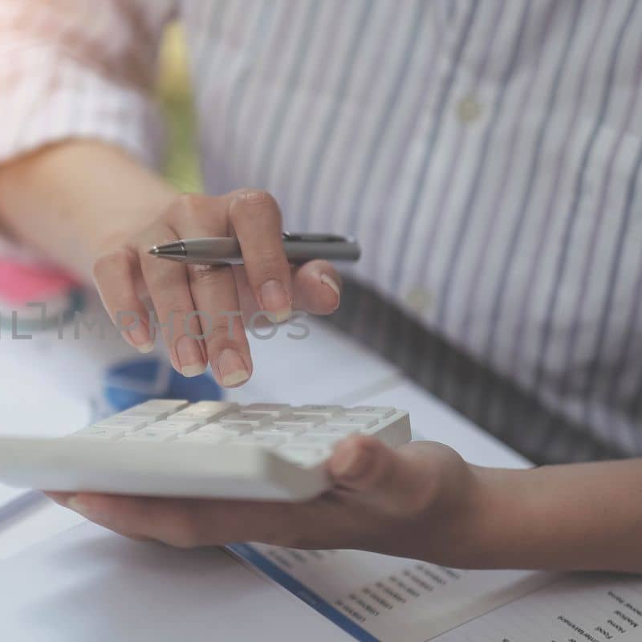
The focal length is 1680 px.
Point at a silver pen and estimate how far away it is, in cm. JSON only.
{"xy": [234, 253], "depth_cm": 86.1}
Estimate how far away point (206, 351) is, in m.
0.839
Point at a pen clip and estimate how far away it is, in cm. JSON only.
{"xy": [318, 237], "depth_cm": 90.2}
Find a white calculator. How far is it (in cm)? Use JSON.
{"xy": [193, 449], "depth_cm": 68.4}
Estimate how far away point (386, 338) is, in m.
1.172
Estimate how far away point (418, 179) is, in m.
1.075
